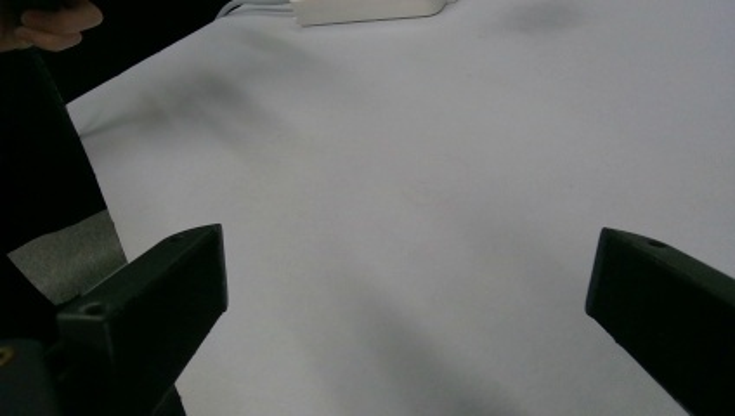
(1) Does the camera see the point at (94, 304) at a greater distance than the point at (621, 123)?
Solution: no
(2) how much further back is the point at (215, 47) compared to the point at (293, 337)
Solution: 27.4 centimetres
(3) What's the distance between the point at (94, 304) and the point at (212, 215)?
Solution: 19.9 centimetres
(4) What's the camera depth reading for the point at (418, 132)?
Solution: 24.3 centimetres
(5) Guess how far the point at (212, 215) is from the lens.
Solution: 25.1 centimetres
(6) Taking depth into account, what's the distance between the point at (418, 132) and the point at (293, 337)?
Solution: 14.5 centimetres
